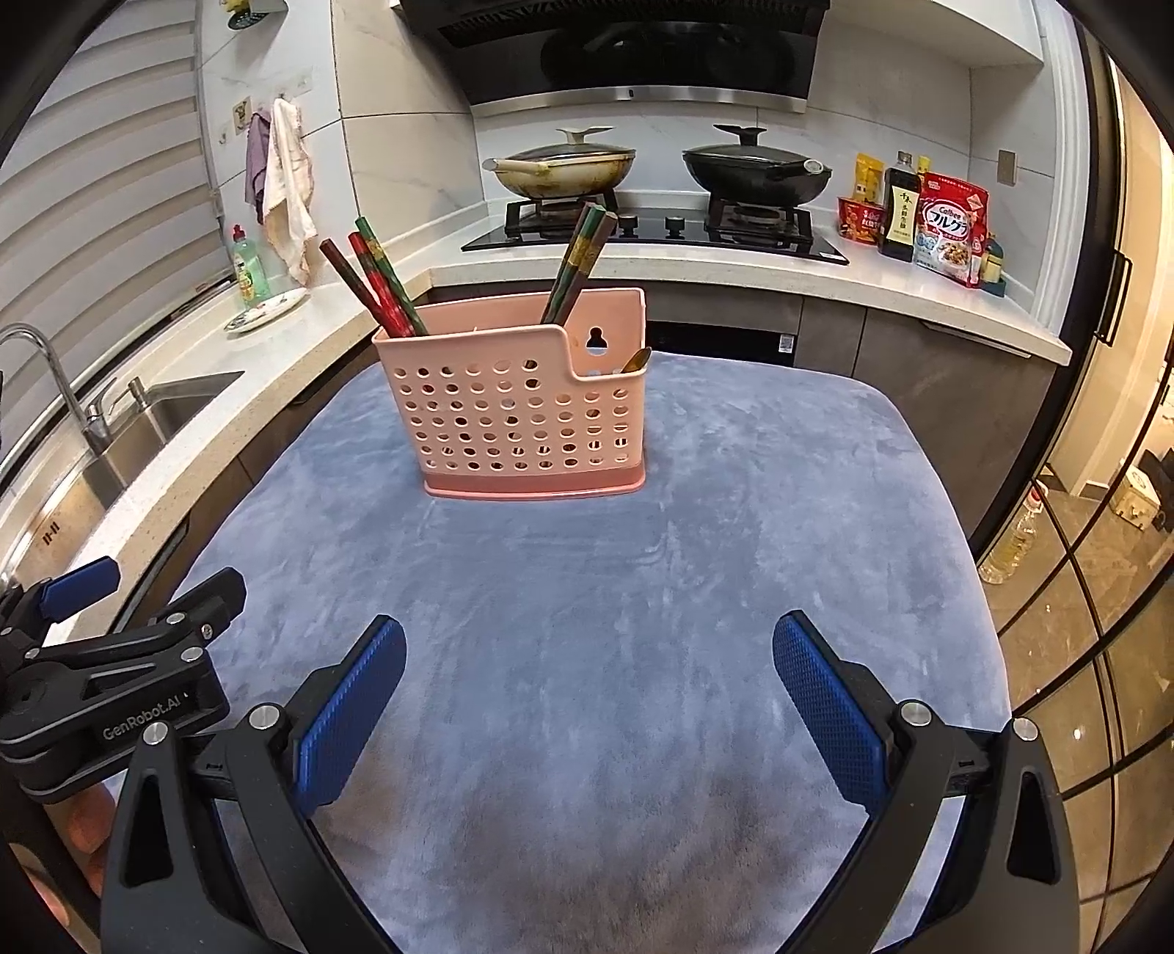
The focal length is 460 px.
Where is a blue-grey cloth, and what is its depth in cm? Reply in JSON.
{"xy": [588, 763], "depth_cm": 21.4}
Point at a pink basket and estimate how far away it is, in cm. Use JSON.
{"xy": [507, 402], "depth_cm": 30.5}
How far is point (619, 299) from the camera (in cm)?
30.6
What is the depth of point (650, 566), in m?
0.308
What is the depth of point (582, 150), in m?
0.749
